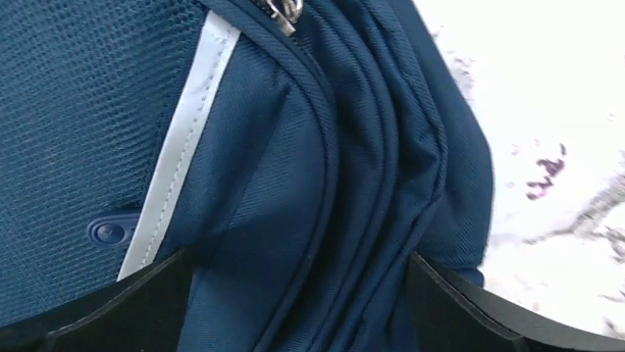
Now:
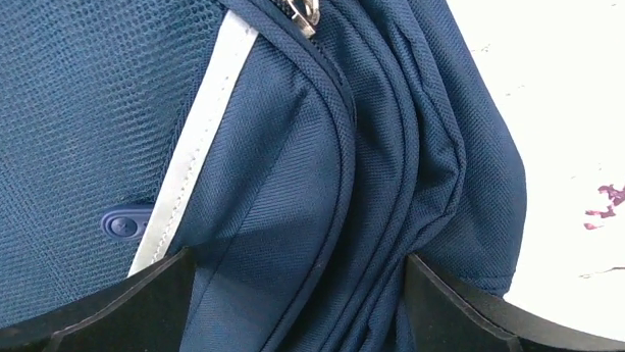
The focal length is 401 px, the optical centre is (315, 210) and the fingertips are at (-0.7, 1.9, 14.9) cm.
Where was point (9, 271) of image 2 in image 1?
out of view
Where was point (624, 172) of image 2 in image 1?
[557, 146]
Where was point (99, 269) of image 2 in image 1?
[84, 279]
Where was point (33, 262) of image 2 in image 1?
[13, 277]
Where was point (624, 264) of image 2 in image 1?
[562, 227]
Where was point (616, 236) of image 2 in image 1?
[554, 203]
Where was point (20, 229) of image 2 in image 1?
out of view
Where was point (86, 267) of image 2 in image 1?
[70, 278]
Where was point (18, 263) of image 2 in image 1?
out of view
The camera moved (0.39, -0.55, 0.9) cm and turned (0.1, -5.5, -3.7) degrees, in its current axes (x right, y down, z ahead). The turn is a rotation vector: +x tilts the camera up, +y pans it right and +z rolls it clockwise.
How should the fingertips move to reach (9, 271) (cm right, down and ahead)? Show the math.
Match in image 1: out of view, so can't triangulate
Depth by eye ≈ 14.1 cm
Right of the camera ≈ -10.9 cm
Down from the camera ≈ 2.2 cm
Offset = (right, down, depth) - fingertips = (-10.9, 2.2, 14.1) - (-0.7, 1.9, 14.9) = (-10.2, 0.3, -0.8) cm
Would closing now pinch that exact spot? no
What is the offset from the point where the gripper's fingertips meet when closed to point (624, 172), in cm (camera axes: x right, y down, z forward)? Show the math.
Match in image 1: (557, 146)
Lens distortion: small, but the parallax is too slight for a reliable depth
Depth by eye ≈ 14.0 cm
Right of the camera ≈ 11.0 cm
Down from the camera ≈ -1.3 cm
Offset = (right, down, depth) - fingertips = (11.0, -1.3, 14.0) - (-0.7, 1.9, 14.9) = (11.7, -3.2, -0.9) cm
Would closing now pinch that exact spot? no
